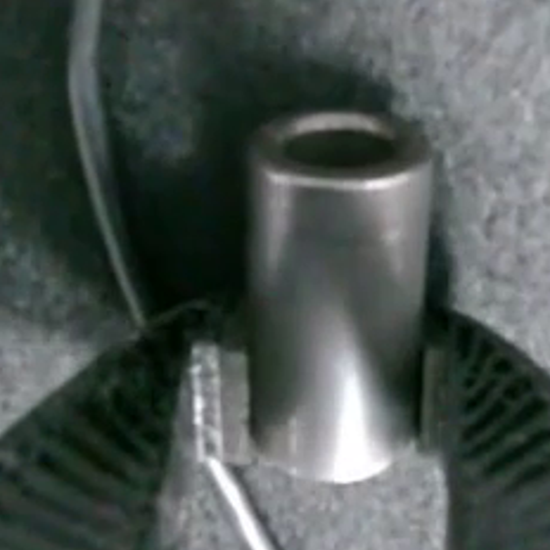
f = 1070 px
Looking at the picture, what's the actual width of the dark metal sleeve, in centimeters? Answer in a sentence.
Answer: The dark metal sleeve is roughly 2.1 cm across.
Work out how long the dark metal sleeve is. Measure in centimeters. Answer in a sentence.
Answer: The estimated length of the dark metal sleeve is 4.4 cm.
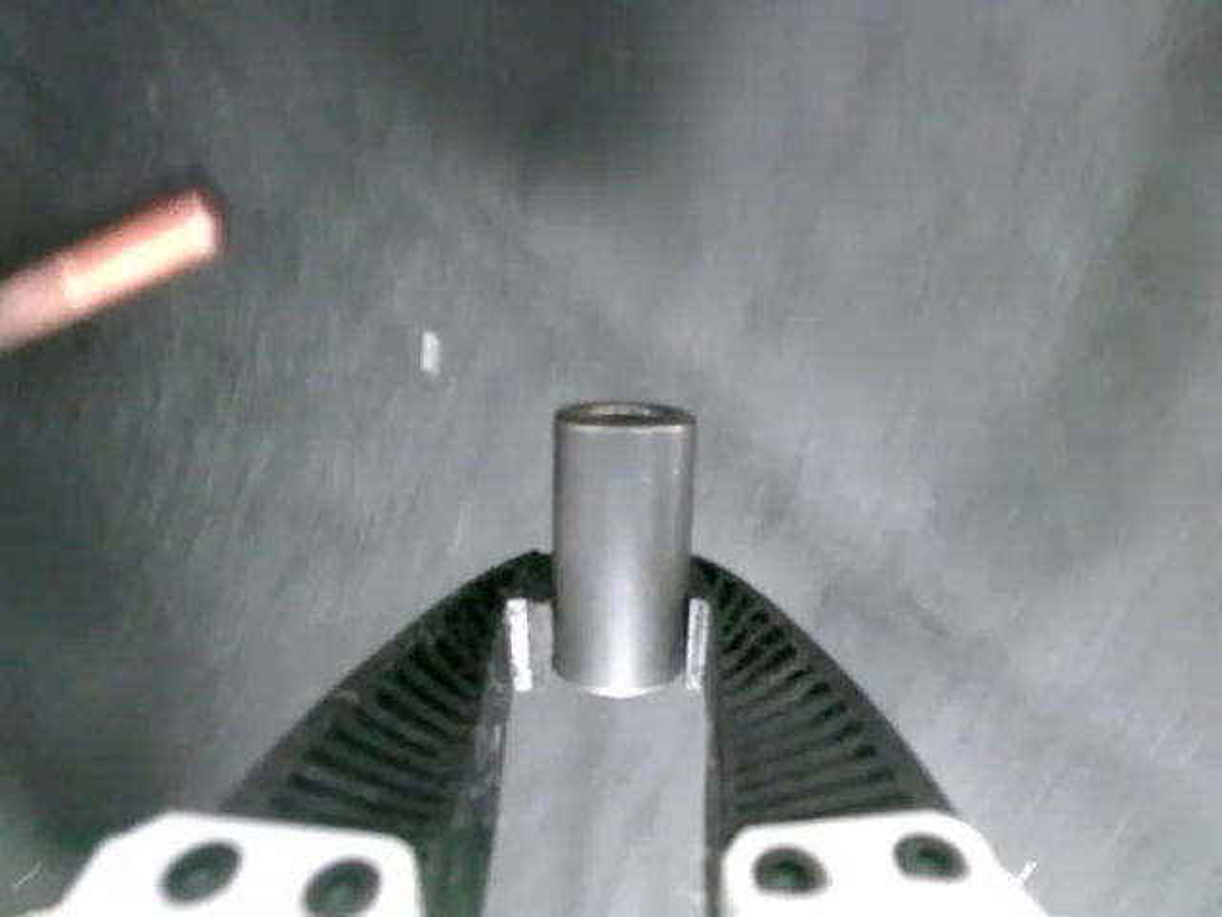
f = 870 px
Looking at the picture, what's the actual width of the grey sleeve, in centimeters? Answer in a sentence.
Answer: The grey sleeve is roughly 2.0 cm across.
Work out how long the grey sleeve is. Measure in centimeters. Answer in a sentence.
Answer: The estimated length of the grey sleeve is 4.2 cm.
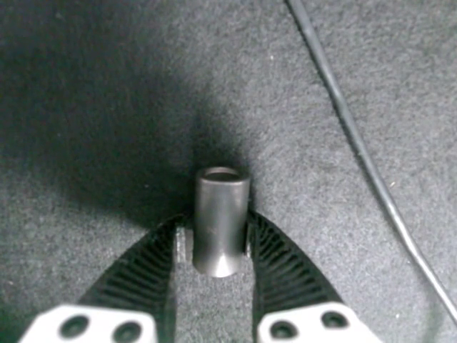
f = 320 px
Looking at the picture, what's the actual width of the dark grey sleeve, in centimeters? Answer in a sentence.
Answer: The dark grey sleeve is roughly 1.8 cm across.
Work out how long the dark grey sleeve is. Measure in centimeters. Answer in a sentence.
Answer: The estimated length of the dark grey sleeve is 3.8 cm.
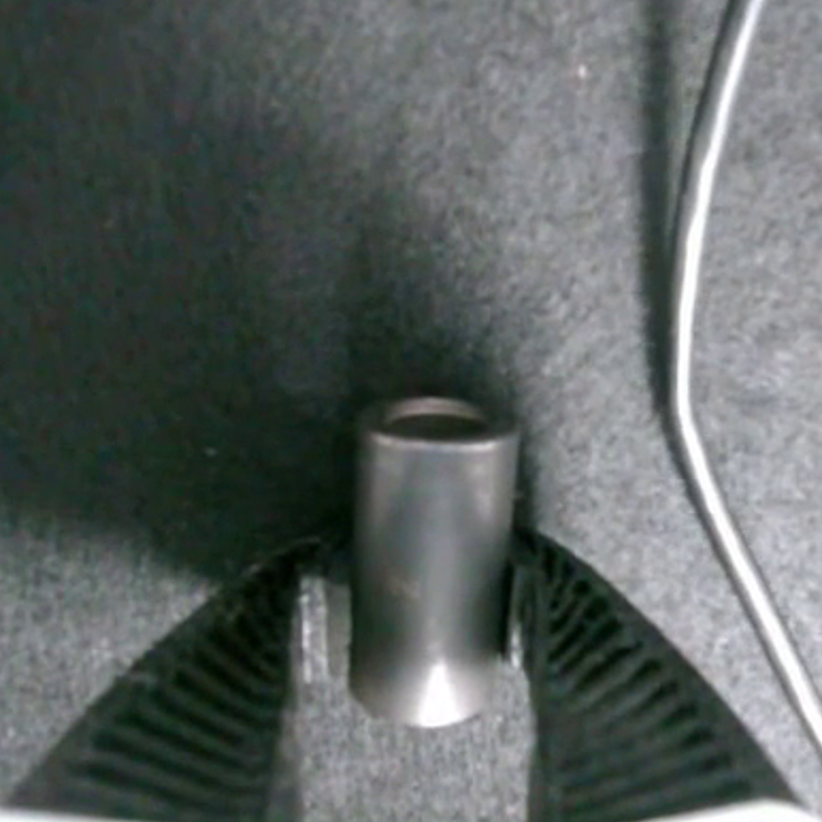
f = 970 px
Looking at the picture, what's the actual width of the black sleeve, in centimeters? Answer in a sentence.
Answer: The black sleeve is roughly 1.8 cm across.
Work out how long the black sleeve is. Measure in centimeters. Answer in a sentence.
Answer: The estimated length of the black sleeve is 3.8 cm.
